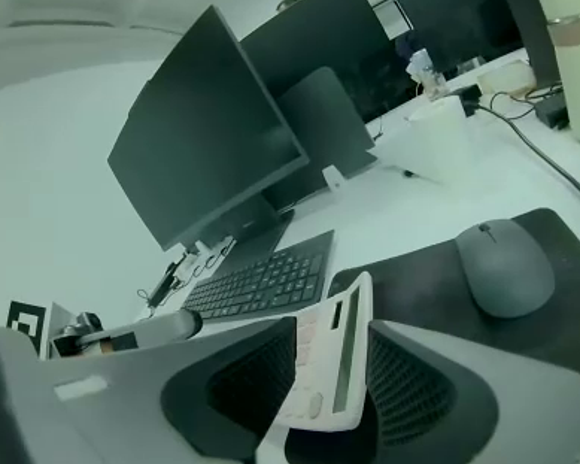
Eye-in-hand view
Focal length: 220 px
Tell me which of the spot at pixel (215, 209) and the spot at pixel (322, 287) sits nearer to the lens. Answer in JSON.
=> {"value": "spot at pixel (322, 287)"}
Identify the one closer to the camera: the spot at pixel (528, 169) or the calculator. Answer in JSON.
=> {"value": "calculator"}
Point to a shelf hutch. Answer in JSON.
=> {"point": null}
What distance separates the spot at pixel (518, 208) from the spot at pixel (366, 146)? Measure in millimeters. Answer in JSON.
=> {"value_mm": 332}
